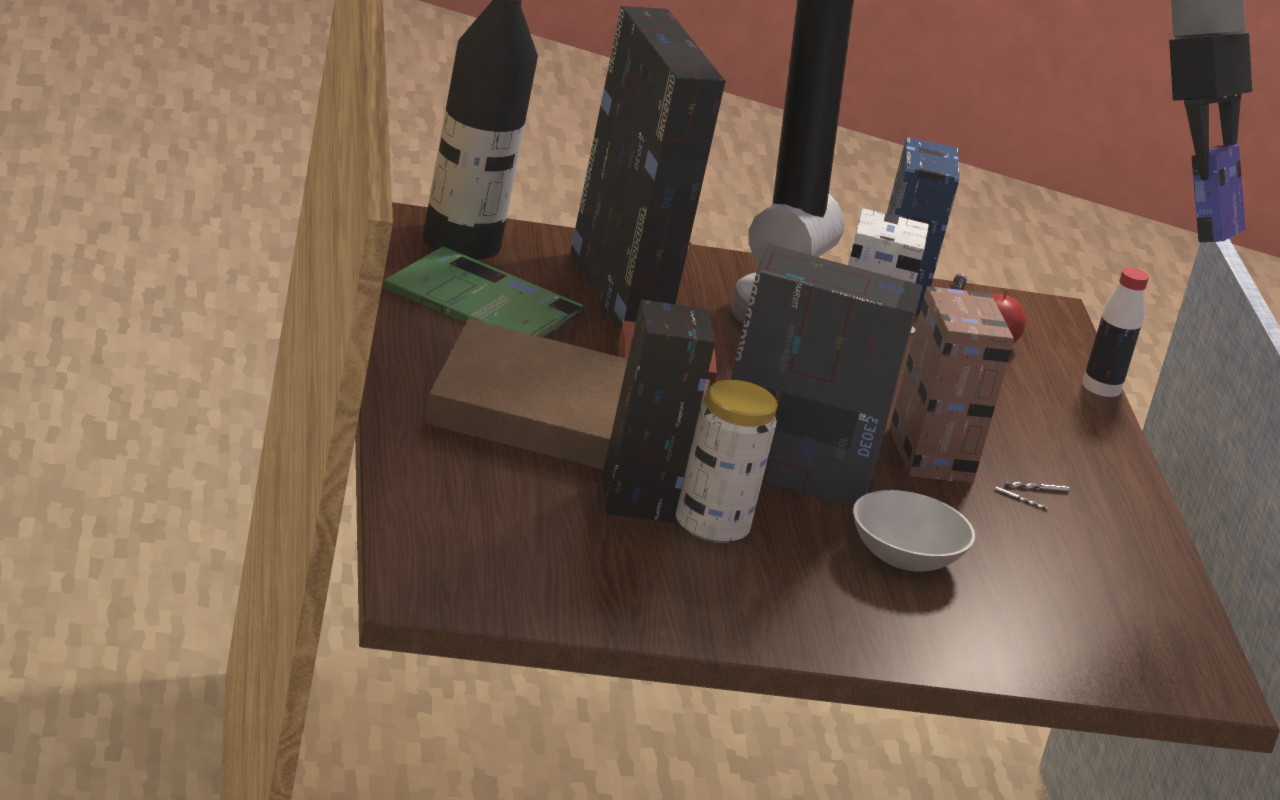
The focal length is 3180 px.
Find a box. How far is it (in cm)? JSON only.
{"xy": [529, 393], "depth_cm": 317.9}
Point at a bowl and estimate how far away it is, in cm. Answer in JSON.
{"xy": [912, 530], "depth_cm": 314.1}
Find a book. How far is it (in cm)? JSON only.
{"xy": [481, 294], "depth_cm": 341.3}
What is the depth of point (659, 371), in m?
2.998
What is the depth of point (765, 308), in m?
3.104
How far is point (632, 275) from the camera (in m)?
3.387
